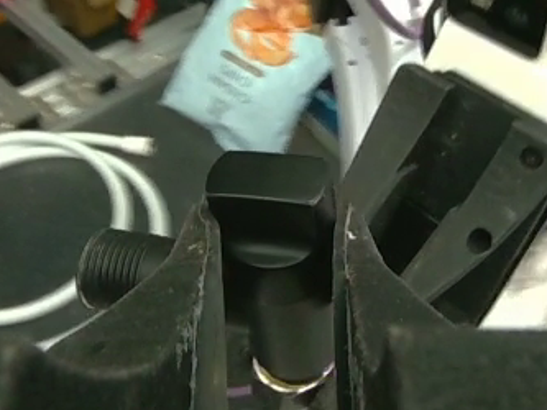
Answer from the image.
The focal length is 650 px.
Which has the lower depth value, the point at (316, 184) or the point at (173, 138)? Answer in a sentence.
The point at (316, 184) sits closer.
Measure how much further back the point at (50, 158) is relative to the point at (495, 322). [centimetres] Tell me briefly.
Roughly 13 centimetres.
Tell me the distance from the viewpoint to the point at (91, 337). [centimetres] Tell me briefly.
Roughly 8 centimetres from the viewpoint.
